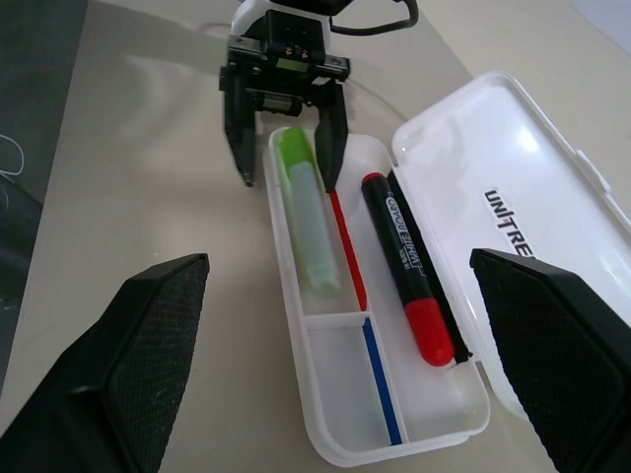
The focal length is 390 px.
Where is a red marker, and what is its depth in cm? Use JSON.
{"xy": [424, 314], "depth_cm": 21.9}
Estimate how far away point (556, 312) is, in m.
0.068
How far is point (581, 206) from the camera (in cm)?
20.9
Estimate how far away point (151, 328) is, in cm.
6.7
